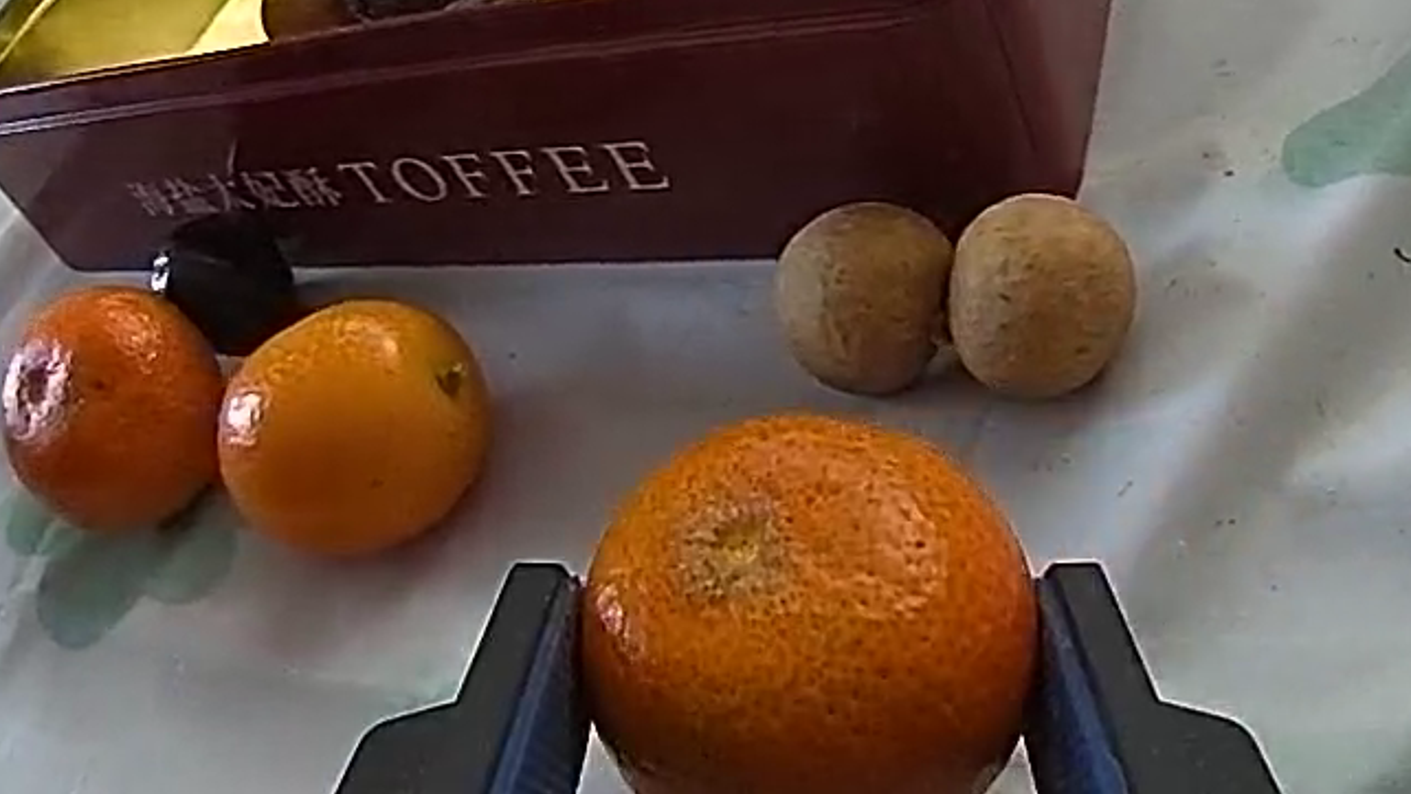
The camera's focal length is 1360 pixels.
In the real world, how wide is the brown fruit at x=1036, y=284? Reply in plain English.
The brown fruit at x=1036, y=284 is roughly 2.2 cm across.

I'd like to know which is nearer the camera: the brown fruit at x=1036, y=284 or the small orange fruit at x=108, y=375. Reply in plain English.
In the comparison between the brown fruit at x=1036, y=284 and the small orange fruit at x=108, y=375, the closer to the camera is the brown fruit.

